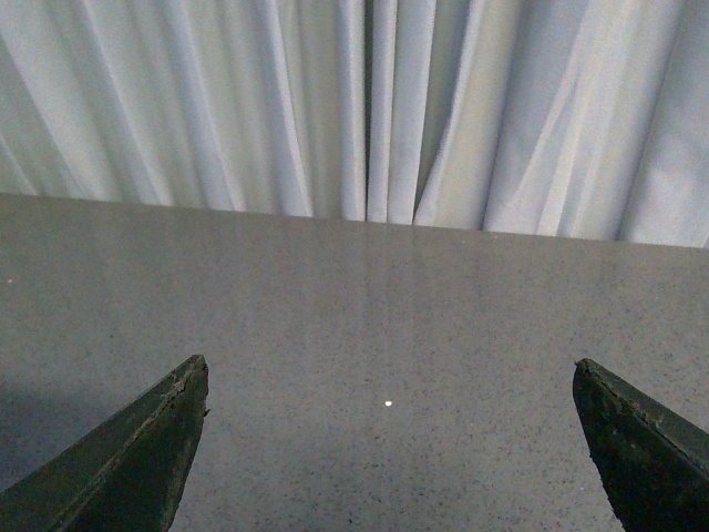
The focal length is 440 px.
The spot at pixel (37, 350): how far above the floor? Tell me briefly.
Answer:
It's 0 mm up.
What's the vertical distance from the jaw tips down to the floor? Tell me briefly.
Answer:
I'd estimate 229 mm.
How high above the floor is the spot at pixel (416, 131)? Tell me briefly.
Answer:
It's 147 mm up.
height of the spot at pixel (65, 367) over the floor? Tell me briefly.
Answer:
It's 0 mm up.
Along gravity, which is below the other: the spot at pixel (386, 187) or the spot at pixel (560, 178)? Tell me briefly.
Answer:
The spot at pixel (386, 187) is lower.
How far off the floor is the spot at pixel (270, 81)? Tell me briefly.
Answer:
Its height is 203 mm.
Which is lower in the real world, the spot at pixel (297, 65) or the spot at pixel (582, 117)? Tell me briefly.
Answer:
The spot at pixel (582, 117) is lower.
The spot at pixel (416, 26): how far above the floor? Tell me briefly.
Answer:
Its height is 269 mm.
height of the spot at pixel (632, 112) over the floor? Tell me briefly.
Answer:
Its height is 173 mm.
